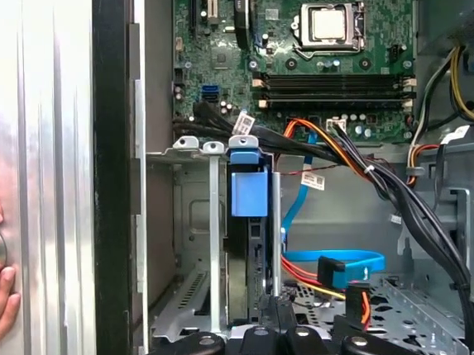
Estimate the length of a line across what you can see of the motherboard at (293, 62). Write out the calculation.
True size: about 24.2 cm
Endpoints: (174, 62), (413, 62)
Apparent size = 413 - 174 = 239 px
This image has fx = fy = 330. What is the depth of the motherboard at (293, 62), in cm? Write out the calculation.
Distance from the camera = focal length * true size / apparent size = 330 * 24.2 / 239 = 33.4 cm
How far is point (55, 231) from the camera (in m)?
0.35
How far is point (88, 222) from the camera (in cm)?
35.4
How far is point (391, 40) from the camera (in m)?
0.33
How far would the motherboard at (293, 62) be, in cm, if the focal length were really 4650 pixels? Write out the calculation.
Distance from the camera = focal length * true size / apparent size = 4650 * 24.2 / 239 = 470.8 cm
